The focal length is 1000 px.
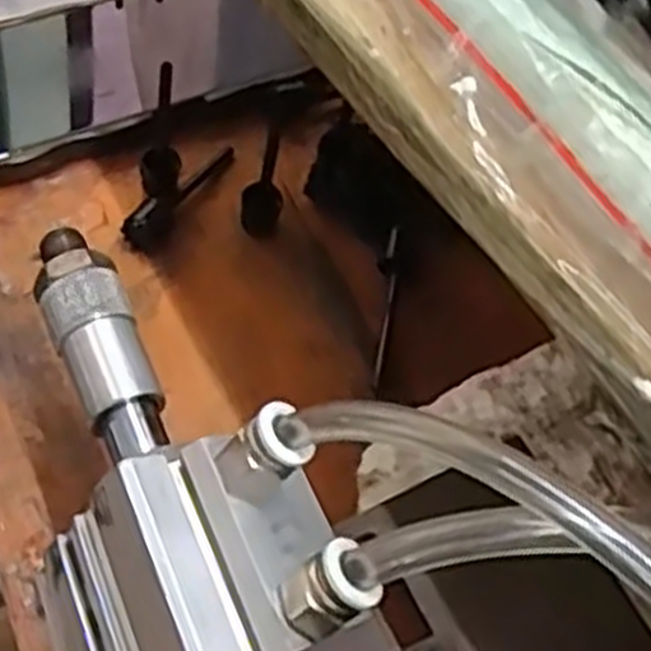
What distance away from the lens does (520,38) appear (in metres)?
0.22

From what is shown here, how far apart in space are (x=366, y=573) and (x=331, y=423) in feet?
0.10

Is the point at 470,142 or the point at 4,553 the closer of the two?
the point at 470,142

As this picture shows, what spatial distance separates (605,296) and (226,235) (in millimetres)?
198

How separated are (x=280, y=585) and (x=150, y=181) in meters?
0.20

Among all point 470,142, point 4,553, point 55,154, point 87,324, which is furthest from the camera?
point 55,154

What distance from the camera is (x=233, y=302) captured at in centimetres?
36.5

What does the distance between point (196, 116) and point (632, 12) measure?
19.1cm

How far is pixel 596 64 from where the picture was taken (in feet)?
0.71

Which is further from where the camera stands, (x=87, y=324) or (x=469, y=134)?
(x=87, y=324)

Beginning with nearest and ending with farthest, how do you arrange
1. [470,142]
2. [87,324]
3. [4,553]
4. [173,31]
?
[470,142] < [87,324] < [4,553] < [173,31]

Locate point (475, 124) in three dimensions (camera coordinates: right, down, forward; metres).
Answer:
(0.033, -0.044, 0.221)

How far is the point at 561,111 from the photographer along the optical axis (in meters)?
0.21

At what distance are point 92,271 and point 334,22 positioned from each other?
9.4 centimetres

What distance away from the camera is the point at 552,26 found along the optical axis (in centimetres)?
22.5

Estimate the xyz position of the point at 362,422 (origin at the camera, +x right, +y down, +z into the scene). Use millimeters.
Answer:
(7, 20, 214)

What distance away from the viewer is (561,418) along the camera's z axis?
29.6 cm

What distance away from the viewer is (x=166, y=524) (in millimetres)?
216

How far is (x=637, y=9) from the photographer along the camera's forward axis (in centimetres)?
25.3

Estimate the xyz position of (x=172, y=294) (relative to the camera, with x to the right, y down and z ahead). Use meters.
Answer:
(-0.055, -0.011, 0.360)

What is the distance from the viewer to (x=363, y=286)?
0.37 m

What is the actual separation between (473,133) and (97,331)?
111 millimetres
